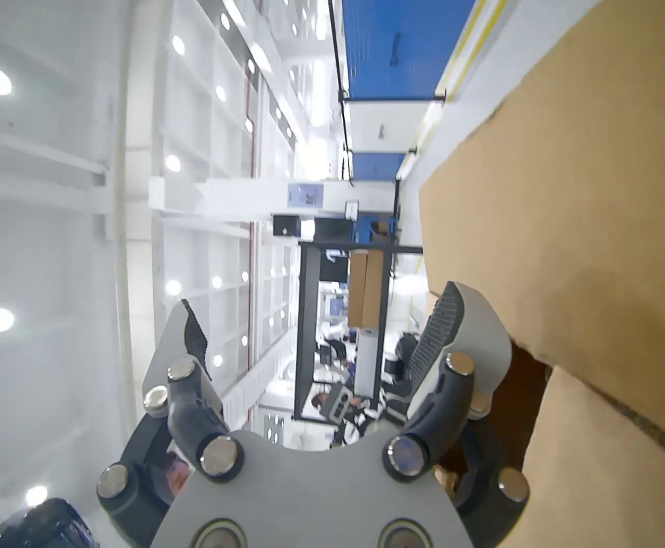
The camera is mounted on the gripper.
Operator: distance from the surface at (97, 462) to the surface at (209, 493), in metres? No need to be exact.
Robot: 4.9 m
Operator: Where along the depth axis is the surface at (315, 191), counting from the camera, in metres? No need to be exact.
Robot: 4.1 m
Operator: Which one is closer up, the surface at (97, 462) or the surface at (407, 101)?
Robot: The surface at (407, 101)
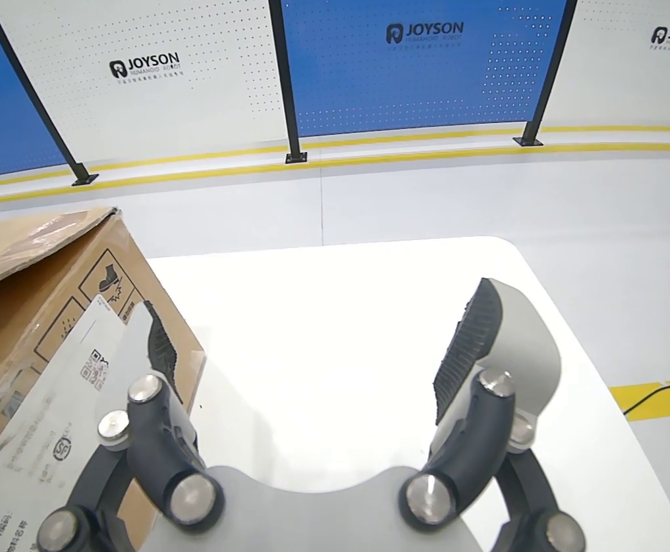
Operator: distance from the surface at (613, 162) to the surface at (60, 311), in metres? No need to be exact.
Robot: 2.5 m
Operator: Where along the depth axis is the surface at (657, 74), counting from the camera, in metres? No need to be exact.
Robot: 1.7 m
Operator: Which one is closer up, the surface at (613, 162) or the surface at (103, 299)?
Robot: The surface at (103, 299)
